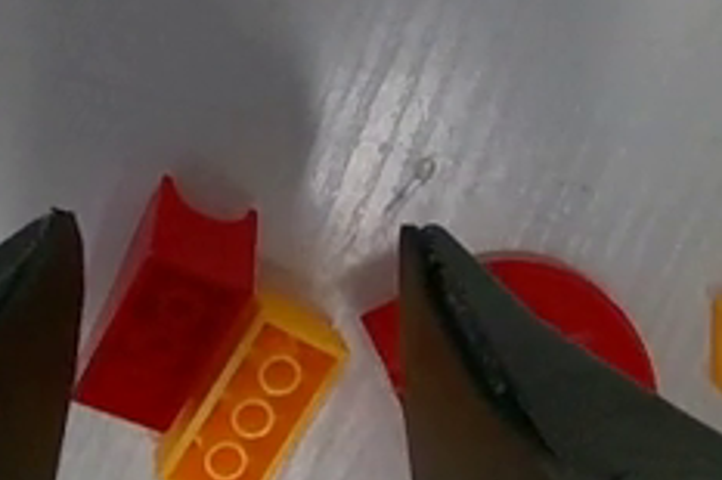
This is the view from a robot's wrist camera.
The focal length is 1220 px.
Prompt: Which direction in the image, down or up, should the orange brick near (243, 422) be moved toward the red lego near (181, 295)?
Response: up

Prompt: Is the red lego near (181, 295) narrow enough to fit in a gripper that opens to 40 mm?
Response: yes

